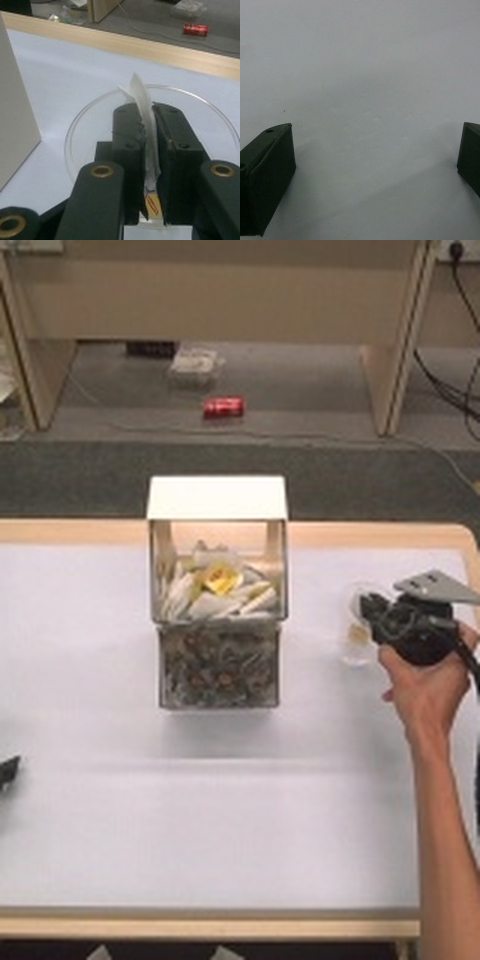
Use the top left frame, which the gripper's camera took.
Operator: Is it the spot at pixel column 92, row 119 or the spot at pixel column 208, row 7 that's farther from the camera?
A) the spot at pixel column 208, row 7 B) the spot at pixel column 92, row 119
Robot: A
Operator: Is it the spot at pixel column 69, row 31 or the spot at pixel column 19, row 65 that's farther from the camera?
A) the spot at pixel column 19, row 65 B) the spot at pixel column 69, row 31
Robot: B
Operator: Is it the spot at pixel column 175, row 193 or the spot at pixel column 44, row 141 that's farther from the camera?
A) the spot at pixel column 175, row 193 B) the spot at pixel column 44, row 141
Robot: B
